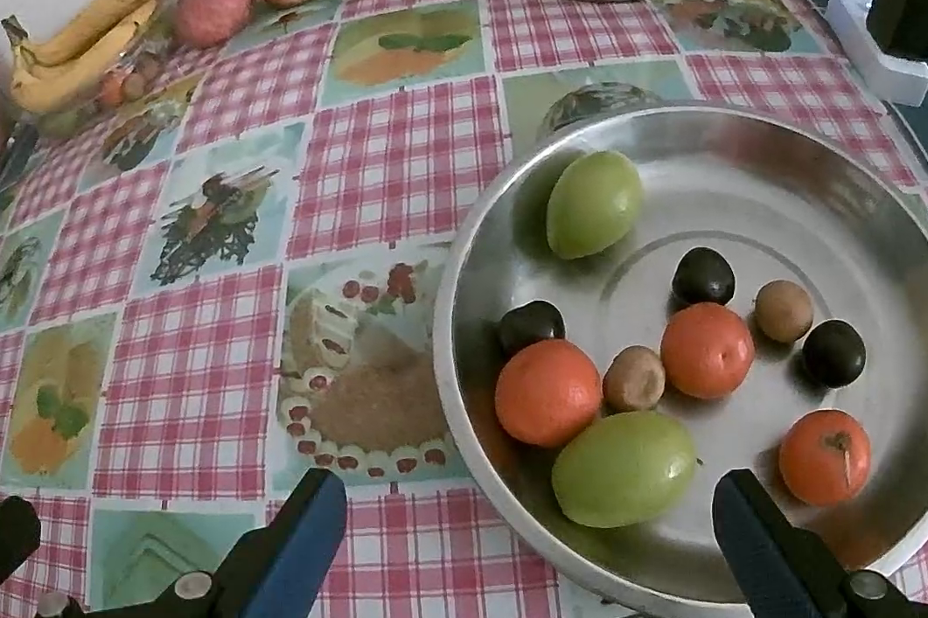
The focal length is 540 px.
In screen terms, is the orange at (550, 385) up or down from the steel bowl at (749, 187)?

down

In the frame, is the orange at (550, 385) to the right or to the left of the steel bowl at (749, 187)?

left

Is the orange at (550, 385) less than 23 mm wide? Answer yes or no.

No

